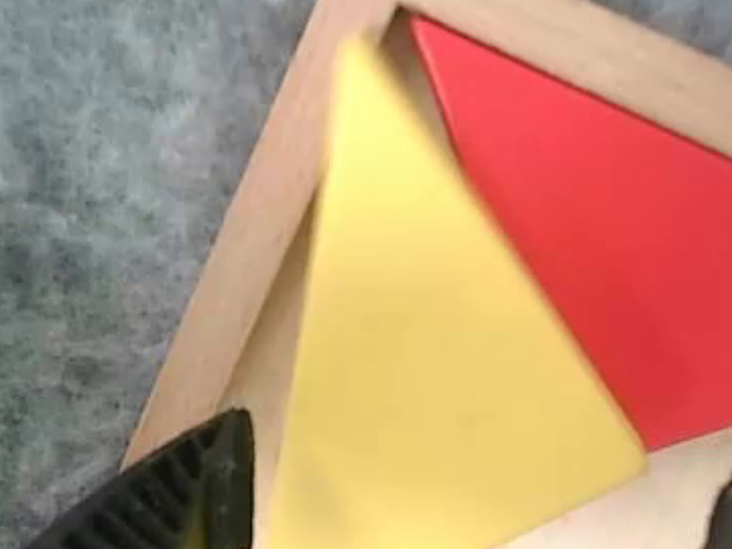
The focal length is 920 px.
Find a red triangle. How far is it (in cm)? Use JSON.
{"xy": [680, 261], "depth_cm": 12.9}
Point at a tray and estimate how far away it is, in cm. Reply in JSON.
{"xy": [275, 200], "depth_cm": 13.3}
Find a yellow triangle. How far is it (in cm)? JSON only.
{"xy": [436, 383], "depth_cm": 13.3}
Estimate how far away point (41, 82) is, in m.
0.140
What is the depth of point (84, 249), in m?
0.146
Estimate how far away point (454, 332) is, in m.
0.131
